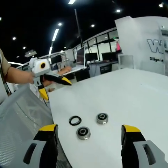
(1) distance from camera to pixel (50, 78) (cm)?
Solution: About 29.5 cm from the camera.
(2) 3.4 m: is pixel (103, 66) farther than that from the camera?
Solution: no
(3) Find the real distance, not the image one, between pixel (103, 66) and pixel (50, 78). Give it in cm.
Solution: Roughly 196.8 cm in a straight line.
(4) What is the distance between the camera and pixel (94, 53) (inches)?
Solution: Close to 101.4 in.
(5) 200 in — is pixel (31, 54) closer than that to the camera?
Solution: yes
